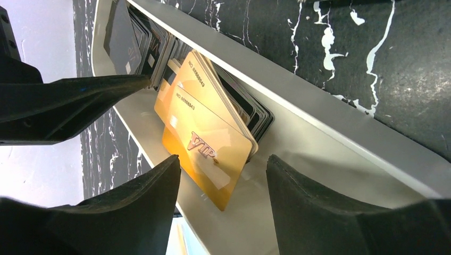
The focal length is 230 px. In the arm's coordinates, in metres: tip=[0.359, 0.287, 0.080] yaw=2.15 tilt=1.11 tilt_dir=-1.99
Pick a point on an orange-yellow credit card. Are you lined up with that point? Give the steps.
Orange-yellow credit card: at (211, 147)
Where the gripper would land if lowered straight down: (214, 156)
Error right in the image ≈ -0.003 m
Error up in the image ≈ 0.007 m
Image right, in the arm's axes = (cos(yaw), sin(yaw)) = (cos(2.15), sin(2.15)) = (-0.547, 0.837)
Image up, in the arm's axes = (-sin(yaw), cos(yaw)) = (-0.837, -0.547)
Move = error right × image right + error up × image up = -0.003 × (-0.547, 0.837) + 0.007 × (-0.837, -0.547) = (-0.004, -0.006) m
Target = tip + move = (0.359, 0.287) + (-0.004, -0.006) = (0.355, 0.281) m
Length of the move = √((-0.004)² + (-0.006)²) = 0.007 m
Lined up (within 0.02 m)? 0.007 < 0.02, so yes
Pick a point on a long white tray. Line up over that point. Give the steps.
Long white tray: at (364, 154)
Where the gripper would land if lowered straight down: (214, 156)
Error right in the image ≈ 0.091 m
Error up in the image ≈ 0.011 m
Image right, in the arm's axes = (cos(yaw), sin(yaw)) = (cos(2.15), sin(2.15)) = (-0.547, 0.837)
Image up, in the arm's axes = (-sin(yaw), cos(yaw)) = (-0.837, -0.547)
Move = error right × image right + error up × image up = 0.091 × (-0.547, 0.837) + 0.011 × (-0.837, -0.547) = (-0.059, 0.070) m
Target = tip + move = (0.359, 0.287) + (-0.059, 0.070) = (0.300, 0.357) m
Length of the move = √((-0.059)² + 0.070²) = 0.092 m
Lined up before the move (within 0.02 m)? 0.092 ≥ 0.02, so no
